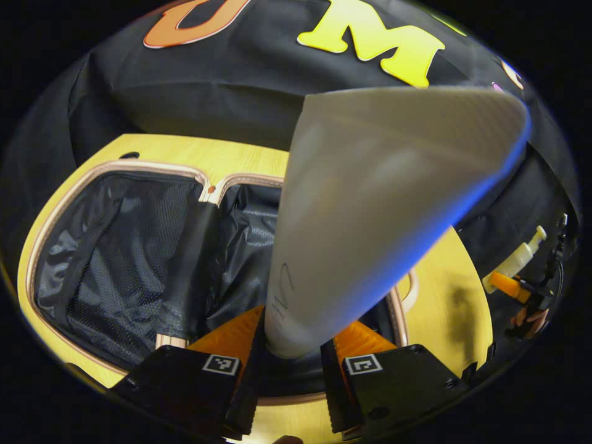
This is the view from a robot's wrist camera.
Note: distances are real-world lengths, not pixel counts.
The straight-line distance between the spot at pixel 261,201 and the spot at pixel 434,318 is 16 inches.
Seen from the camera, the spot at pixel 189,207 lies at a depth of 8 inches.
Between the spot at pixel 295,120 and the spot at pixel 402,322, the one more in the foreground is the spot at pixel 402,322.
